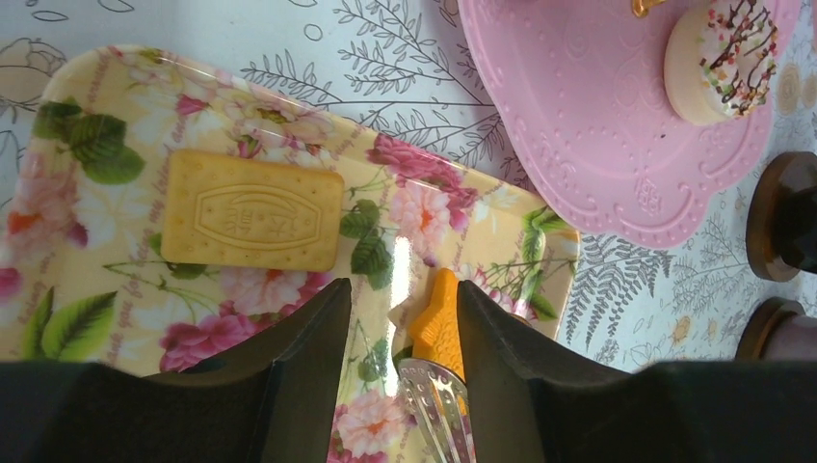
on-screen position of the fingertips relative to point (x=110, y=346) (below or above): above
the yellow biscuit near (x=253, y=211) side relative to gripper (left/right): left
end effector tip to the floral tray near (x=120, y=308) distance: 9.1 cm
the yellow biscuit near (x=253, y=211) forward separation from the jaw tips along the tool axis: 1.1 cm
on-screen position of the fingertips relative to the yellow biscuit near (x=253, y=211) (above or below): below
